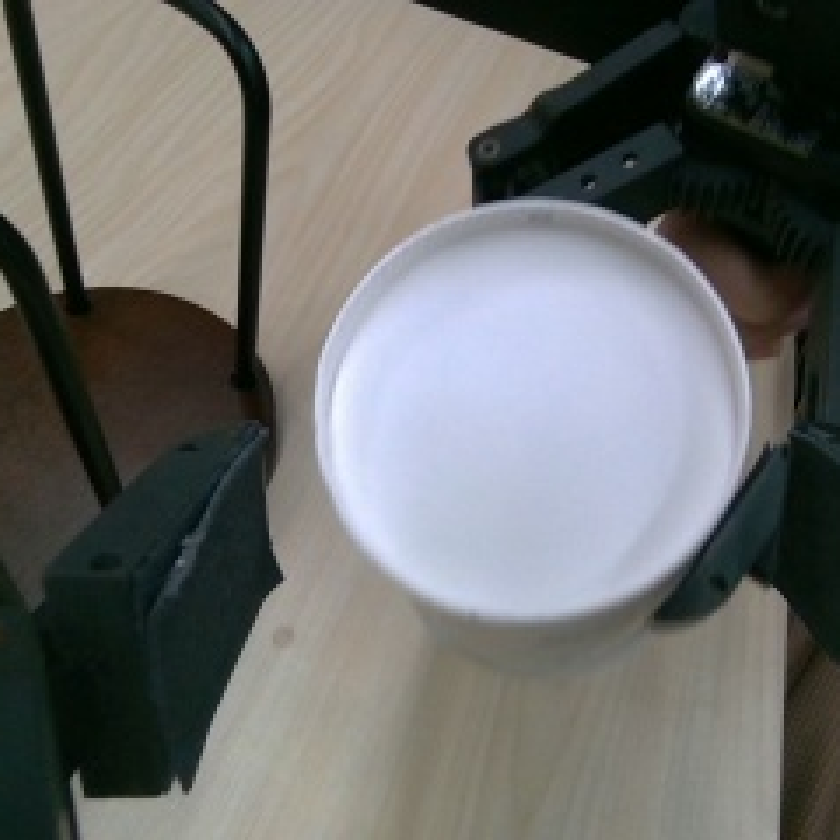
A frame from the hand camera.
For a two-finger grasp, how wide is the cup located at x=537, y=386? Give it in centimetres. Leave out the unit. 5.3
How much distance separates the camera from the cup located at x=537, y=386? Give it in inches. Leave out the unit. 3.7
